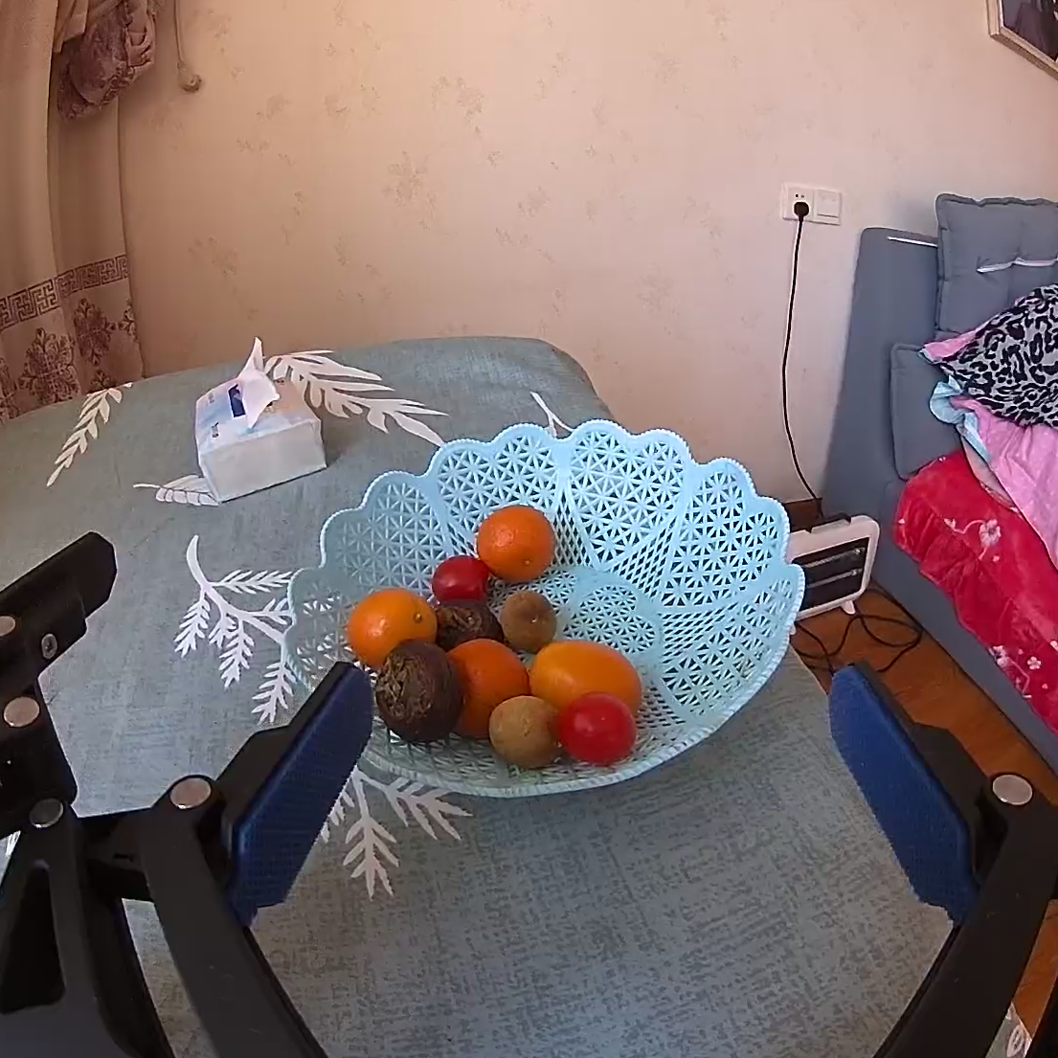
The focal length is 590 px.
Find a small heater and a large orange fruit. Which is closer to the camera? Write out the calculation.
Small heater: pixel (833, 554), depth ≈ 127.7 cm
Large orange fruit: pixel (567, 671), depth ≈ 21.2 cm
Compare the depths: 21.2 < 127.7
Closer: large orange fruit
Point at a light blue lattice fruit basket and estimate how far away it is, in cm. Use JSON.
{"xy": [668, 567], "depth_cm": 29.2}
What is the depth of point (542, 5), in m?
0.854
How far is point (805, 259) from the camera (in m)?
1.290
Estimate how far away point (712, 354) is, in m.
1.354
